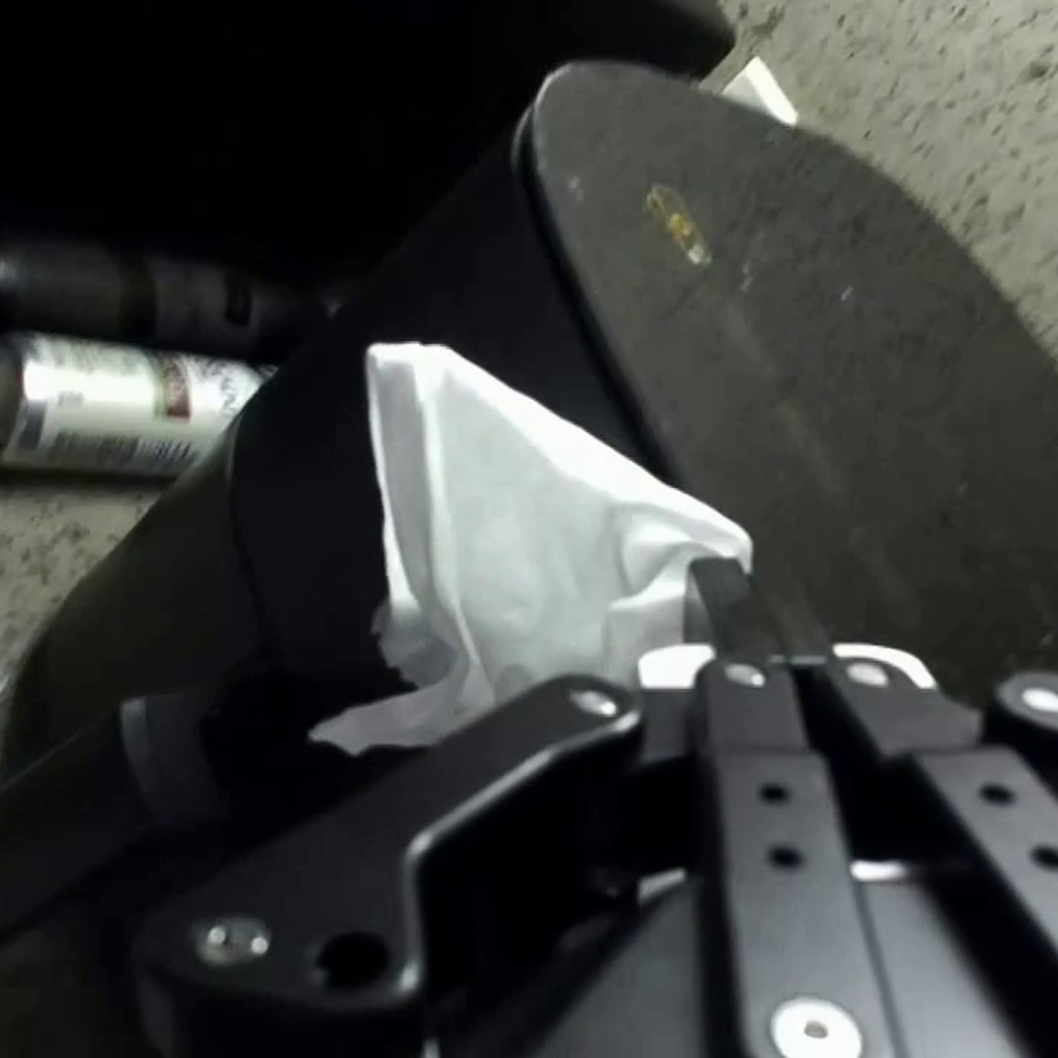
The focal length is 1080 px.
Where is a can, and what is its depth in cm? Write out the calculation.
Pixel: (87, 406)
Edges: (111, 471), (125, 346)
Size in the image = √((125 − 111)² + (471 − 346)²) = 126 px
Real size ≈ 5.2 cm
Distance from the camera = focal length × real size ÷ size in the image = 1080 × 5.2 ÷ 126 = 44.6 cm
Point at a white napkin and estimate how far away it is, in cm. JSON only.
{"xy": [544, 541], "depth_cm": 17.1}
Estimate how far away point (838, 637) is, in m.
0.208
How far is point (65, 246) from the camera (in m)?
0.445
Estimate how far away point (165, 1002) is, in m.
0.080
